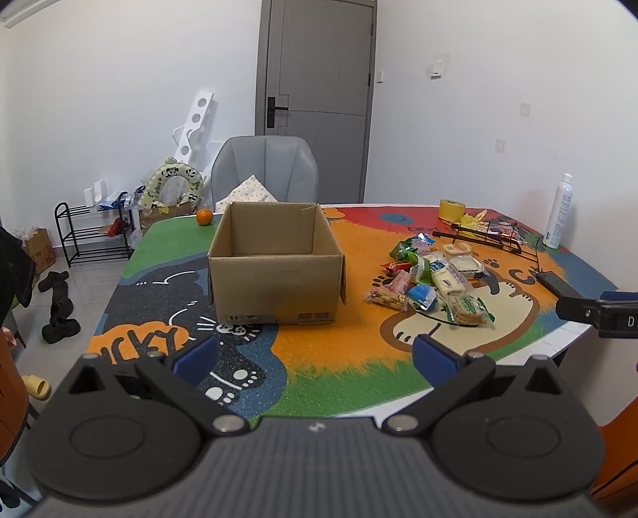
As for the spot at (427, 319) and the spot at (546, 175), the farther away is the spot at (546, 175).
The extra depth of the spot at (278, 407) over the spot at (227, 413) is 205 mm.
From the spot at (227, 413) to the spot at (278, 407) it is 231 mm.
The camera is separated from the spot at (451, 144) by 1288 mm.
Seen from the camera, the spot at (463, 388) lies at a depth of 71 mm.
